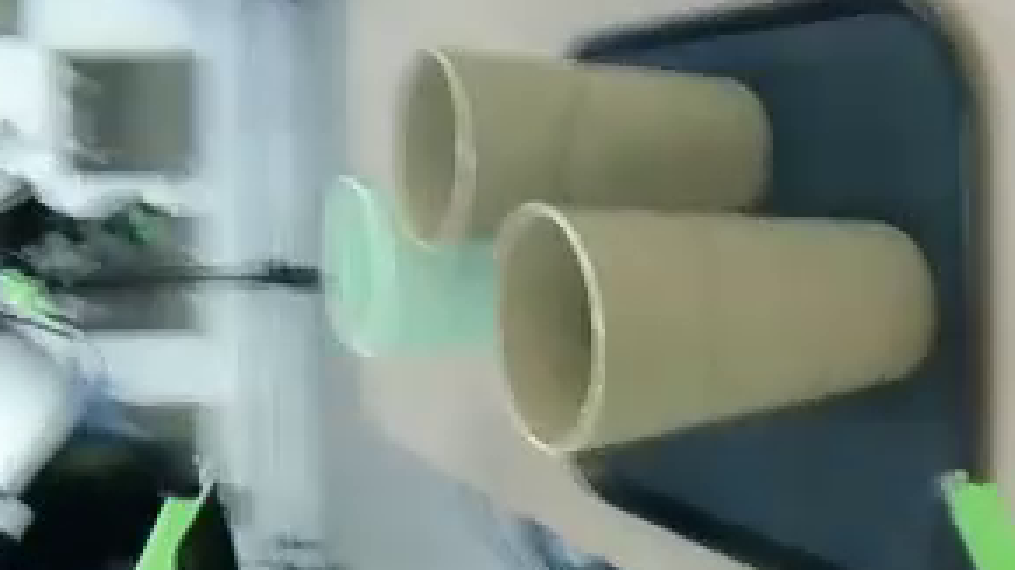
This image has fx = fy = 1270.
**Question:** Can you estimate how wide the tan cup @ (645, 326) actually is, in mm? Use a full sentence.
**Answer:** Side to side, the width of the tan cup @ (645, 326) is about 73 mm.

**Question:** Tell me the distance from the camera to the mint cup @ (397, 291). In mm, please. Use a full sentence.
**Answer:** The photo places the mint cup @ (397, 291) at a depth of 598 mm.

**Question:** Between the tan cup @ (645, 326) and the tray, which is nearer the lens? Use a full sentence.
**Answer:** When the tray and the tan cup @ (645, 326) are compared by distance to the camera, the closer is the tan cup.

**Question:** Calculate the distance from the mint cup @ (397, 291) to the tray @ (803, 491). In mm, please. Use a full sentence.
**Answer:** The real-world distance between the mint cup @ (397, 291) and the tray @ (803, 491) is approximately 212 mm.

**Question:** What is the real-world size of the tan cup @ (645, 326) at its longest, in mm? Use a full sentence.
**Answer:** In the real world, the longest dimension of the tan cup @ (645, 326) is about 171 mm.

